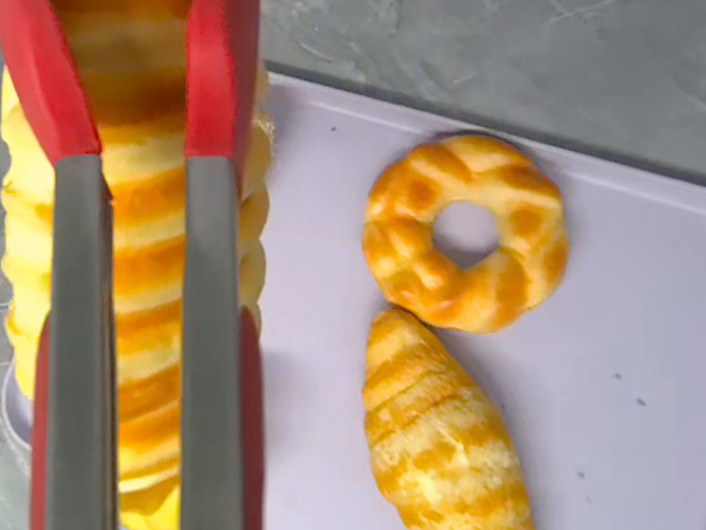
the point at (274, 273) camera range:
17.7 inches
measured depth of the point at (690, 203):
17.5 inches
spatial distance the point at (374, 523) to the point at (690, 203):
9.0 inches
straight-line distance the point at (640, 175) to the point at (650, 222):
0.9 inches
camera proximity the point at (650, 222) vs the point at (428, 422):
the point at (428, 422)
